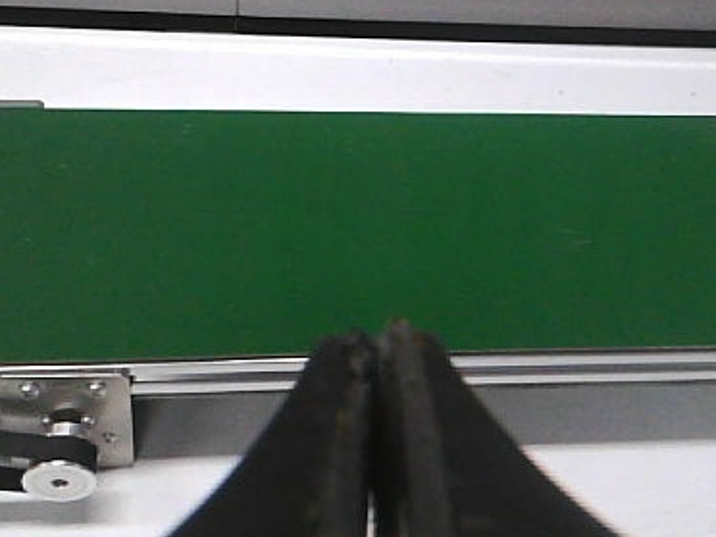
<question>The spot at x=657, y=239 to the spot at x=114, y=528, how far in centimetres?</question>
<answer>Around 26.7 cm</answer>
<question>What's the distance from my viewpoint to the spot at x=114, y=528 in centimetres?</question>
<answer>Around 39.8 cm</answer>
<question>Please tell me the depth of the spot at x=624, y=35 as seen from the camera. Report lengths in centimetres.</question>
<answer>Around 65.0 cm</answer>
<question>I want to know how far the spot at x=8, y=439 is from the camera. Report lengths in centimetres.</question>
<answer>Around 36.2 cm</answer>
<question>Distance of the spot at x=659, y=349 from the lens in centimetres?</question>
<answer>Around 39.5 cm</answer>
<question>The spot at x=314, y=129 — depth in centimetres?</question>
<answer>Around 46.3 cm</answer>
